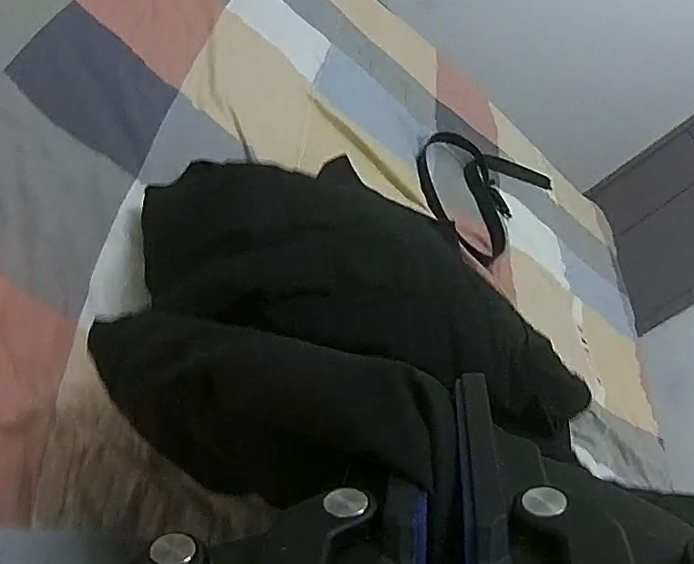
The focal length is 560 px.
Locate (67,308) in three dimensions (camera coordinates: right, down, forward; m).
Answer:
(-0.223, 0.023, 0.406)

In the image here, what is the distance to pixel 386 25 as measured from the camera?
1.150 metres

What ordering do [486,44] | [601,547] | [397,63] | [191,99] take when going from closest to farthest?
[601,547] → [191,99] → [397,63] → [486,44]

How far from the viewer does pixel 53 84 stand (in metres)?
0.486

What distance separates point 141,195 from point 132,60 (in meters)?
0.191

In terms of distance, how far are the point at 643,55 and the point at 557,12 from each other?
0.419 m

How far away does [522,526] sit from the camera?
0.250 feet

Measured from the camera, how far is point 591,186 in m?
2.448

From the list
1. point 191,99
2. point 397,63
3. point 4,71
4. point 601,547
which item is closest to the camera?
point 601,547

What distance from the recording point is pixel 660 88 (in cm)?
203.0

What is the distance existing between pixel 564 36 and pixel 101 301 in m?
2.133

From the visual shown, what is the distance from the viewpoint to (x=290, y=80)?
0.798 m

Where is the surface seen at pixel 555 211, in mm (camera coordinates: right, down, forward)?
(484, -163, 1237)

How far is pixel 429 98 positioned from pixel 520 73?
128.1 cm

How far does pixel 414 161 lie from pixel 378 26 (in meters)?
0.404

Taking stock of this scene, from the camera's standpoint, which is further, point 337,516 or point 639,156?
point 639,156

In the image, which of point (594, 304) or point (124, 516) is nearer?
point (124, 516)

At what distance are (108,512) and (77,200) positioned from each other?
0.863ft

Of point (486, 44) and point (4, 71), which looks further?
point (486, 44)

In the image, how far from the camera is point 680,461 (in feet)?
4.598

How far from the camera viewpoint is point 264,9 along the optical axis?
0.843 metres

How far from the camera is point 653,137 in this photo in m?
2.196

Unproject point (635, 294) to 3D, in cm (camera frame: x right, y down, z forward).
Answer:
(106.1, 5.7, 188.7)
